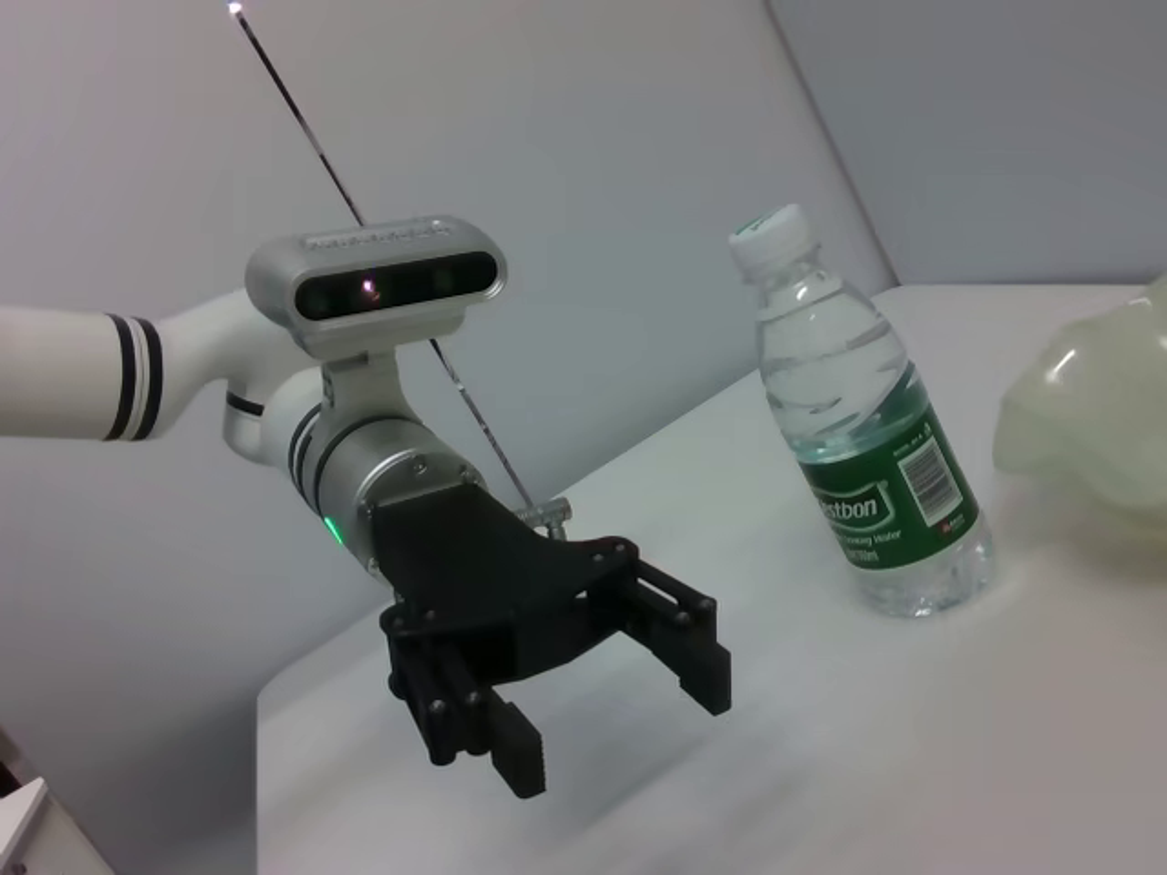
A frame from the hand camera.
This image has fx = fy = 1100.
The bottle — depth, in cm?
43.6cm

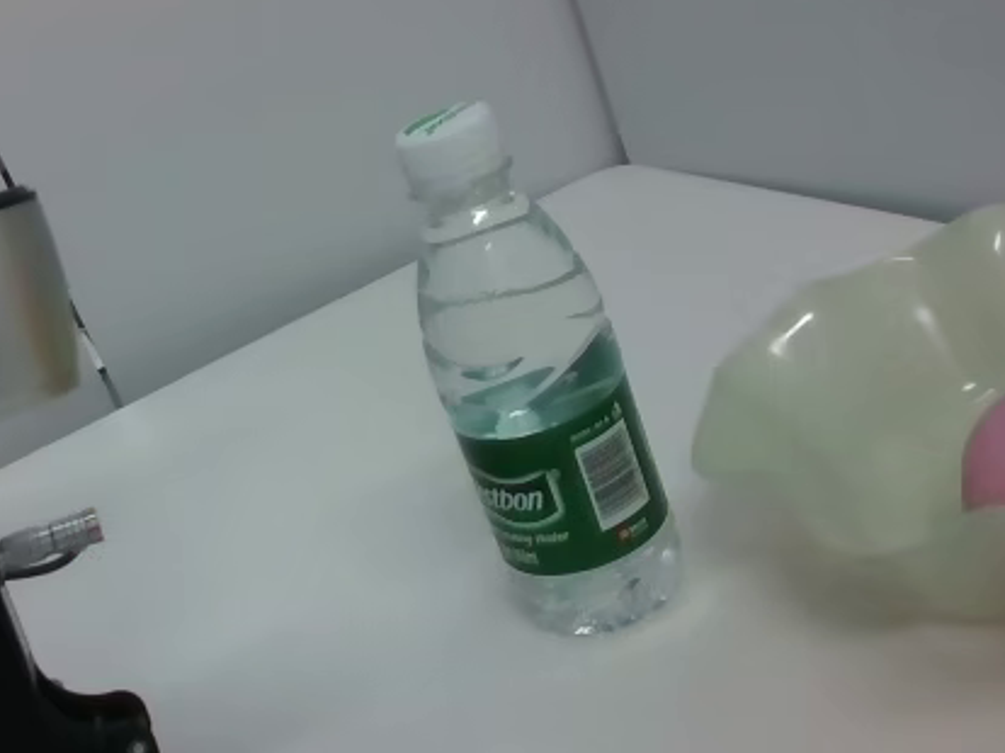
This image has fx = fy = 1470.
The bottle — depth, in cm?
45.3cm

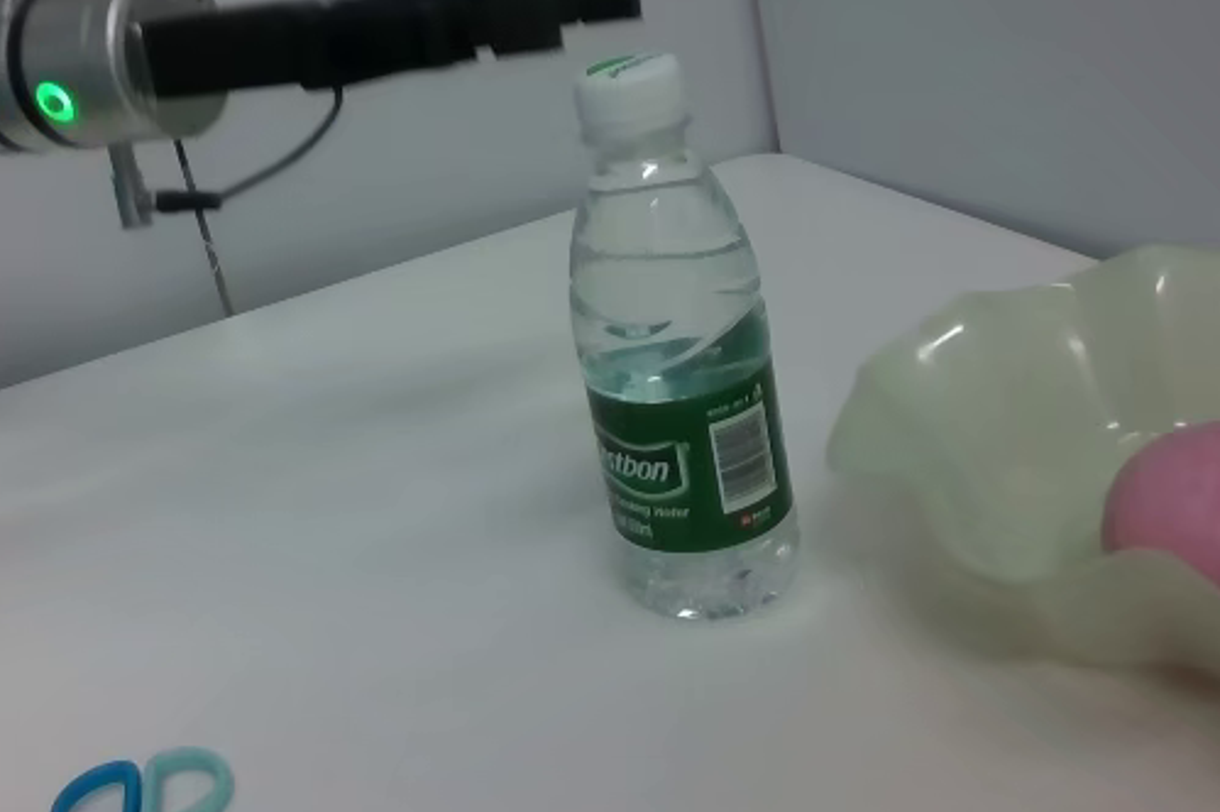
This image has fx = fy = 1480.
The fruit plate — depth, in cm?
51.1cm

